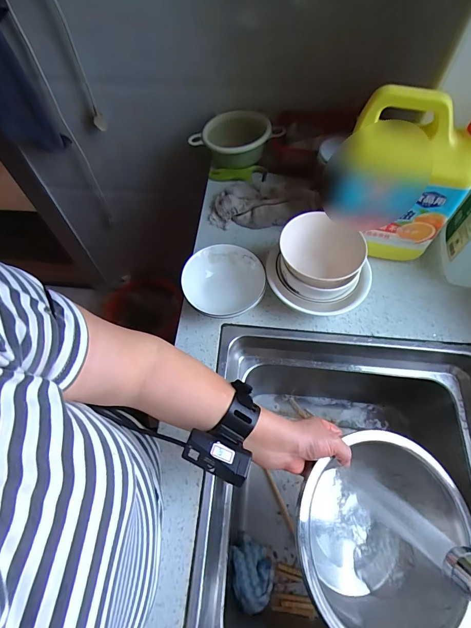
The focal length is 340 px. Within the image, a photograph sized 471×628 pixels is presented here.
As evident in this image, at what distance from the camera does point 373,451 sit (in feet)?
1.60

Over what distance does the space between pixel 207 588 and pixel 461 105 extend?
75.8 cm

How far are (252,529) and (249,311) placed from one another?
41.4 cm

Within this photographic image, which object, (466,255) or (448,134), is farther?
(466,255)

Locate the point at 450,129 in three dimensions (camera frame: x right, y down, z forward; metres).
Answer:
(0.271, -0.233, 0.426)

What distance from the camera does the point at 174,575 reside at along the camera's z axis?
1.358ft

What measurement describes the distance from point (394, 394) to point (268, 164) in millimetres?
560

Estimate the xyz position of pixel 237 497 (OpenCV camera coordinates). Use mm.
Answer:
(5, 364, 668)

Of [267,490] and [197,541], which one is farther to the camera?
[267,490]

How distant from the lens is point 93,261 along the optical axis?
126.9cm

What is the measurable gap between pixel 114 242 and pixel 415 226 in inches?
37.89

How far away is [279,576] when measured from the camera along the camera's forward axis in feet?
1.95

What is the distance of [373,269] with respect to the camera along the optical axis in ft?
2.03

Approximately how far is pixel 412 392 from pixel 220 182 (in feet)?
1.95

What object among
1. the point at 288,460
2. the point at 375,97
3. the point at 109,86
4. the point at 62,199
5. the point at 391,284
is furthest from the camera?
the point at 62,199

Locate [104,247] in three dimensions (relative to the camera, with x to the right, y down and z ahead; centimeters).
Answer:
(-46.4, -23.8, 120.2)

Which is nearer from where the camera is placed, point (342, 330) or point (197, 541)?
point (197, 541)

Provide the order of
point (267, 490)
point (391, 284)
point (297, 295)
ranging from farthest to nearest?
1. point (267, 490)
2. point (391, 284)
3. point (297, 295)

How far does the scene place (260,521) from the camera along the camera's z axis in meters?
0.64

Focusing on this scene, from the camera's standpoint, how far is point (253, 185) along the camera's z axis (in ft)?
2.23

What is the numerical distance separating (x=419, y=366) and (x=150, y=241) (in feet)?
2.99

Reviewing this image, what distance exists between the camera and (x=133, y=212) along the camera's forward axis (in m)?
1.05

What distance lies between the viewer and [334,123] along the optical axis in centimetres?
77.1
